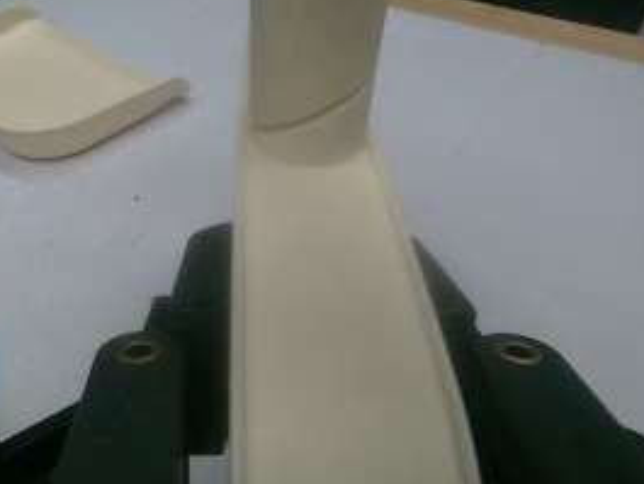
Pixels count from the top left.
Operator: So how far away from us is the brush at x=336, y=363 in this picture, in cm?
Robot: The brush at x=336, y=363 sits about 7.5 centimetres away.
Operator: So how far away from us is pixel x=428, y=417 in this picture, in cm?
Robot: Pixel x=428, y=417 sits about 7.0 centimetres away.
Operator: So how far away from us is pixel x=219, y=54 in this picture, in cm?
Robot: Pixel x=219, y=54 sits about 34.5 centimetres away.
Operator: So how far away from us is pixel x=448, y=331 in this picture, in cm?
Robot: Pixel x=448, y=331 sits about 8.4 centimetres away.
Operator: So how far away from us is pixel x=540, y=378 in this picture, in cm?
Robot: Pixel x=540, y=378 sits about 7.1 centimetres away.
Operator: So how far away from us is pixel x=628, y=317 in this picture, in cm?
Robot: Pixel x=628, y=317 sits about 20.6 centimetres away.
